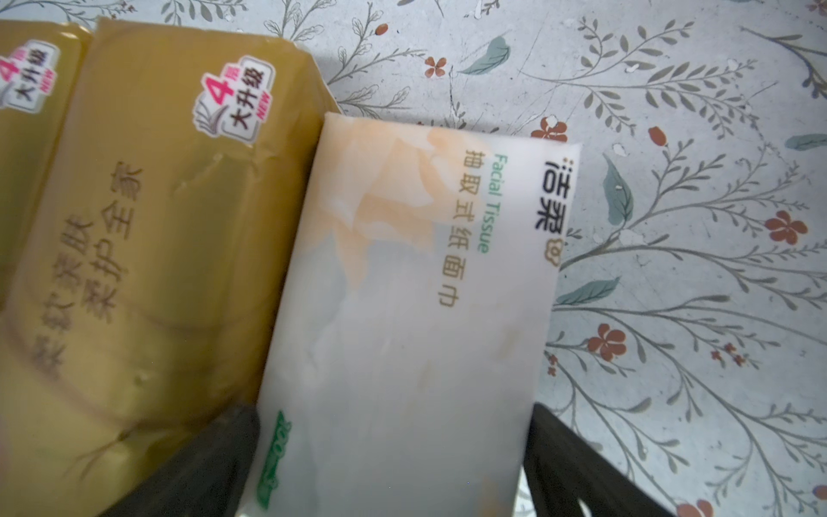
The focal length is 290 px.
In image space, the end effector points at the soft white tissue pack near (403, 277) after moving up.
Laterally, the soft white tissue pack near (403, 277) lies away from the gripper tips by 0.3 centimeters right.
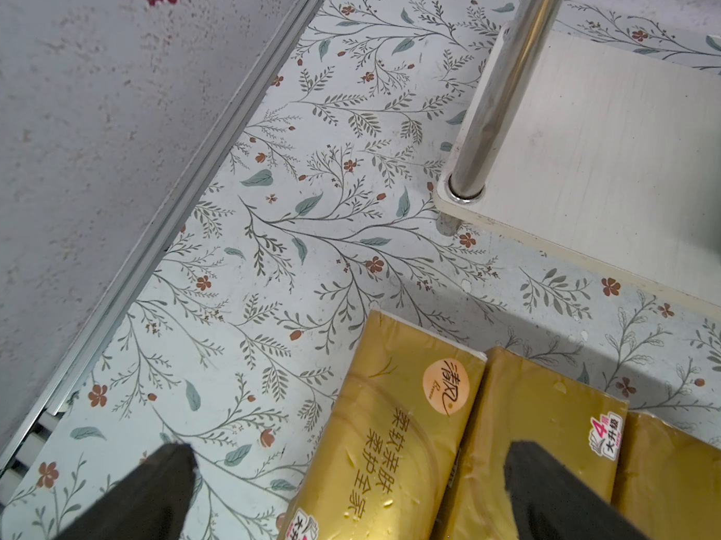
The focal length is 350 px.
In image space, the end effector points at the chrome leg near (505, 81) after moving up.
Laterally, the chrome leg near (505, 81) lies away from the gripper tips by 7.5 centimeters right.
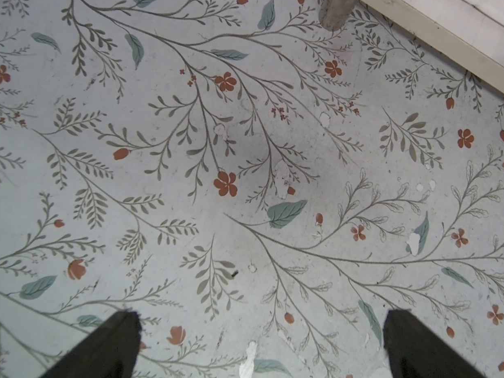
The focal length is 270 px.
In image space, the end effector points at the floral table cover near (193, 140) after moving up.
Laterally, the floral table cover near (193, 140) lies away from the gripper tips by 5.7 centimeters left.
